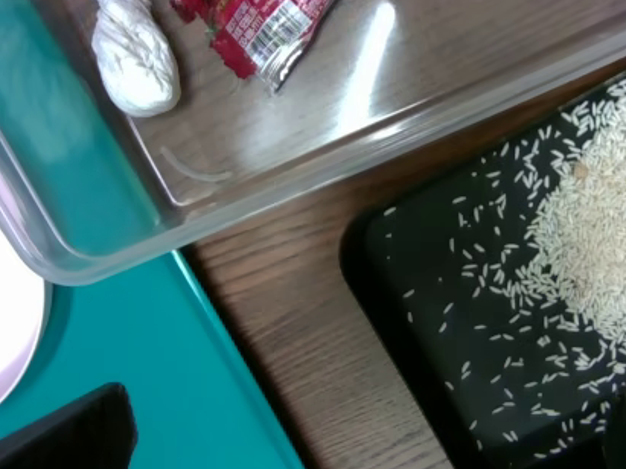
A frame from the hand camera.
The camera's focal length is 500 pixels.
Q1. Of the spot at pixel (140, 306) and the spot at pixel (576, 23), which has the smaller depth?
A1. the spot at pixel (576, 23)

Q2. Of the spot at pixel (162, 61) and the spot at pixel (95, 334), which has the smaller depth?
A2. the spot at pixel (162, 61)

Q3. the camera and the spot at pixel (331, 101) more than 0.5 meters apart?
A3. no

